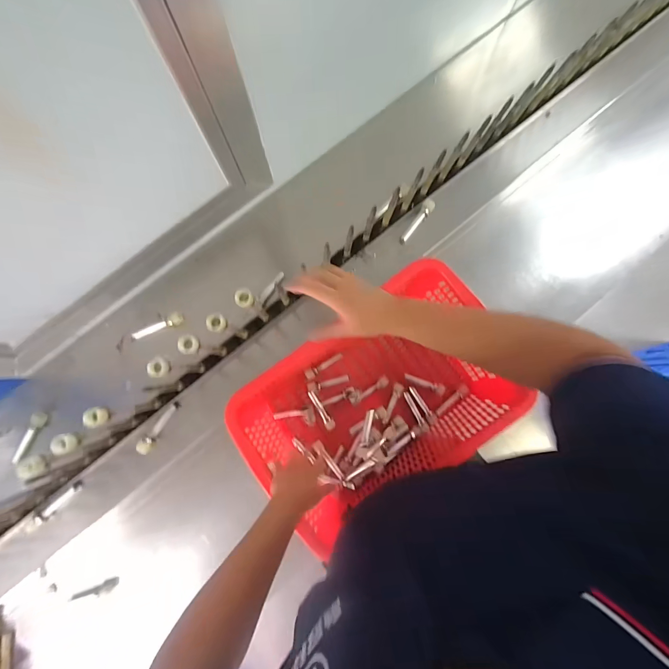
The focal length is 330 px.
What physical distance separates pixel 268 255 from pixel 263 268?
34 mm

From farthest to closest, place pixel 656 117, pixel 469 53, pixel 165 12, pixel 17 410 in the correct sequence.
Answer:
pixel 656 117, pixel 469 53, pixel 17 410, pixel 165 12

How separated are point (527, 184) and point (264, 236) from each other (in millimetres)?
682

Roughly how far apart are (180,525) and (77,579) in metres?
0.218

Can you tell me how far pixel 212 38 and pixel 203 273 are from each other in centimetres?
44.7

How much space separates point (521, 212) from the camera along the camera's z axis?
32.65 inches

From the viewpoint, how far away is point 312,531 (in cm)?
60.1

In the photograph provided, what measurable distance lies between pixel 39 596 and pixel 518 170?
4.460 ft

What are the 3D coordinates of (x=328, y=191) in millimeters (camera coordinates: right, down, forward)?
(-13, -318, 742)

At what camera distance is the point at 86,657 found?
0.710 meters

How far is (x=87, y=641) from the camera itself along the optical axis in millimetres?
709

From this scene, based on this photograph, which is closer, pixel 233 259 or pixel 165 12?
pixel 165 12

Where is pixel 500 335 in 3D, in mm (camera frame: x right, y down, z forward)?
(211, 1, 423)

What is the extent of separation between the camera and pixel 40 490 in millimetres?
554

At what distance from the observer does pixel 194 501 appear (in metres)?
0.759

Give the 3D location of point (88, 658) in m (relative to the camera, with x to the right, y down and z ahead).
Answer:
(-0.524, 0.691, 0.712)

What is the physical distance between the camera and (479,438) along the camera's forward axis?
1.995 feet

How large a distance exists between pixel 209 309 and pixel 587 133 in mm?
1024

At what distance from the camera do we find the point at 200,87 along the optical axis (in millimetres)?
395

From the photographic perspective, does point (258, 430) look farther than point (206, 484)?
No

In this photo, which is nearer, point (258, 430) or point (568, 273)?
point (258, 430)

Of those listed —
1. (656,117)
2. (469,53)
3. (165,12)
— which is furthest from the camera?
(656,117)

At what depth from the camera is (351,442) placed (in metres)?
0.745
